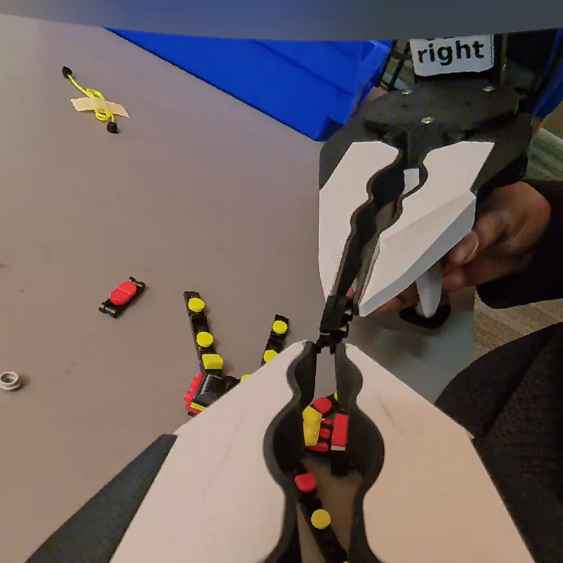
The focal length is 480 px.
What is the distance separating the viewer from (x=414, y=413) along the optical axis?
9.5 centimetres

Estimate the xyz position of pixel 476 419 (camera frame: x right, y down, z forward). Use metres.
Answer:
(0.106, 0.074, 0.240)

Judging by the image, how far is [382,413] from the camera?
9.6 centimetres

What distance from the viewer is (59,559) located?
6.7 cm

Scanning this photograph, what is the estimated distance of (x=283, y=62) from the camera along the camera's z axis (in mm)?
456

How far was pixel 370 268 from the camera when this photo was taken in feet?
0.54

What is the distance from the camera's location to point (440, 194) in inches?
7.30

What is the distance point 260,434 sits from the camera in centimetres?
9.1

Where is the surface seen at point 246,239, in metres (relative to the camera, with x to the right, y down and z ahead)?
(-0.020, -0.023, 0.333)

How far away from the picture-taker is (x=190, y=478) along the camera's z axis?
3.20 inches

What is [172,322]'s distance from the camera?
256 mm

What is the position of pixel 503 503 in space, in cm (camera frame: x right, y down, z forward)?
(3.7, 3.7, 7.0)
